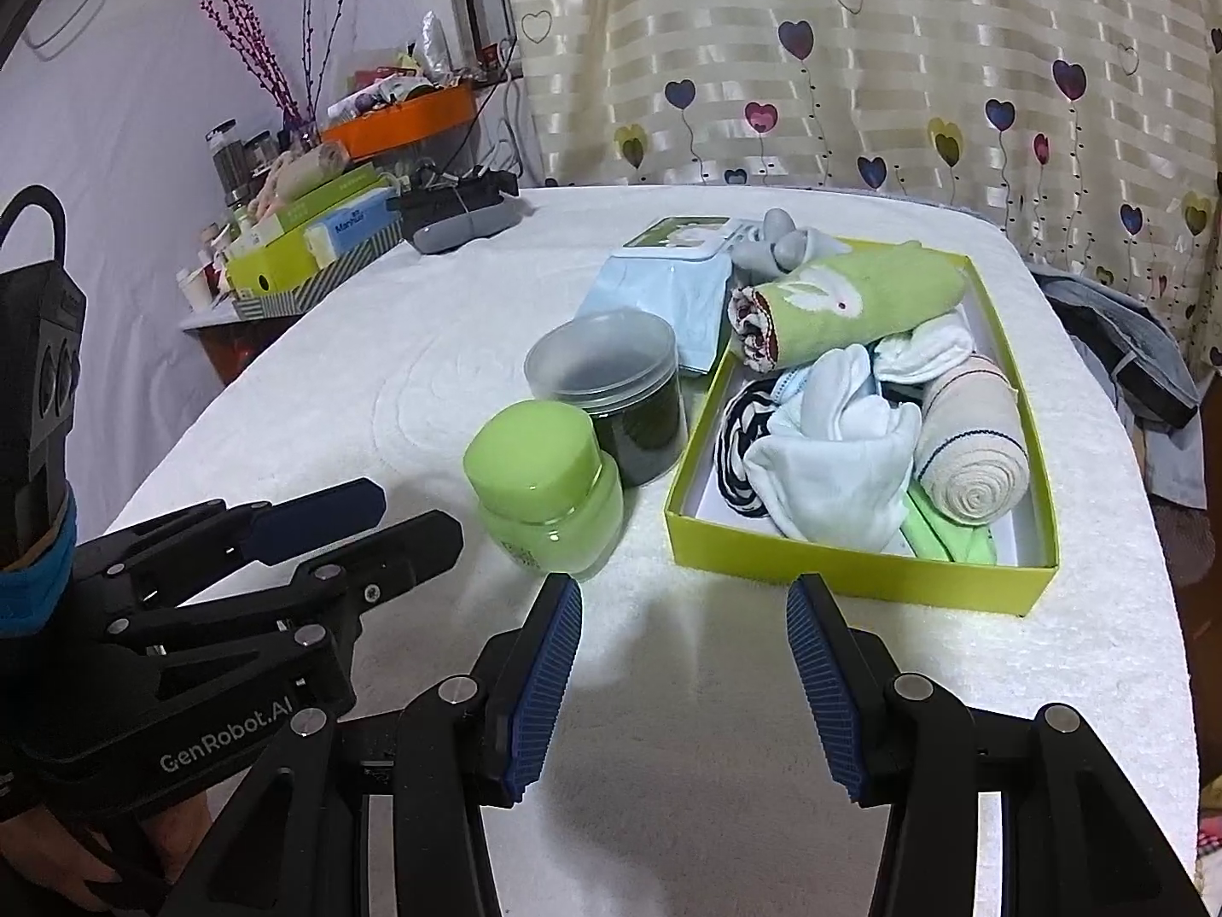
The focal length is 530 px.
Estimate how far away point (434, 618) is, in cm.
20.2
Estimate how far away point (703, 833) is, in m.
0.135
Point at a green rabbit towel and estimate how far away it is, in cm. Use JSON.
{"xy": [860, 297], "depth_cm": 20.9}
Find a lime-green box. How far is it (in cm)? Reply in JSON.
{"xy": [713, 547], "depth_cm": 19.3}
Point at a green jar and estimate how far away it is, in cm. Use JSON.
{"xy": [543, 478], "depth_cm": 17.6}
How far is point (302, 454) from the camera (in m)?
0.300
